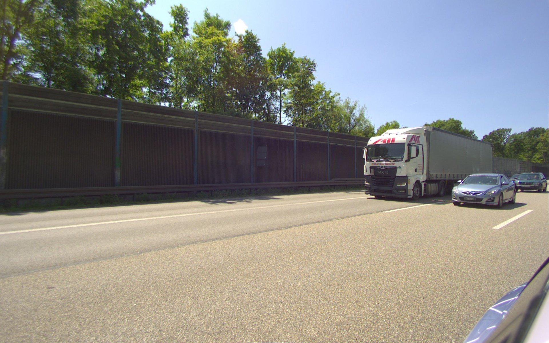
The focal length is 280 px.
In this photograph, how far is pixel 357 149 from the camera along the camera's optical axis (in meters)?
26.6

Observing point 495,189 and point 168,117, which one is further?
point 168,117

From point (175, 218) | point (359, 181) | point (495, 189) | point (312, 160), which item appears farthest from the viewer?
point (359, 181)

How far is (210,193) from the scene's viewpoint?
1616 centimetres

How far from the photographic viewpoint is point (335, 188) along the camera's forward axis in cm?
2203

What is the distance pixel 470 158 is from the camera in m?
20.5

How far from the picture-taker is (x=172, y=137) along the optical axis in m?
15.3

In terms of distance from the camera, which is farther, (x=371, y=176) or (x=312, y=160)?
(x=312, y=160)

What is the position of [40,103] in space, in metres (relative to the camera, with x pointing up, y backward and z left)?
(2.61, -11.82, 9.61)

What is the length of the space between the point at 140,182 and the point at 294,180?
1078cm

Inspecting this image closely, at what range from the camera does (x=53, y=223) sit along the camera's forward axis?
7.85 meters

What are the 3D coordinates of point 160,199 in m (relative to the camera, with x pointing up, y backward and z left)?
(-1.43, -13.70, 5.33)

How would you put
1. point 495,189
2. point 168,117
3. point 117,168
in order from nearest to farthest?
point 495,189 → point 117,168 → point 168,117

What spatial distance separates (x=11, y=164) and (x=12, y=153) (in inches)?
16.5

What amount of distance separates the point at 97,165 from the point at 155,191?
9.22ft

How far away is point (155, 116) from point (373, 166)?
1200 cm

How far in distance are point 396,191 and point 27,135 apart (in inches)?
666

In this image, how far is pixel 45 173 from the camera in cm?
1179

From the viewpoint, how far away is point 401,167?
1458 cm

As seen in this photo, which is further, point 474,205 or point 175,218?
point 474,205

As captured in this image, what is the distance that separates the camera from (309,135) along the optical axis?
2241 cm

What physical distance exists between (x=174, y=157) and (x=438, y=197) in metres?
15.1

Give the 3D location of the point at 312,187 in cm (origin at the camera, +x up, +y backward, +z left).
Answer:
(-143, -2158, -320)
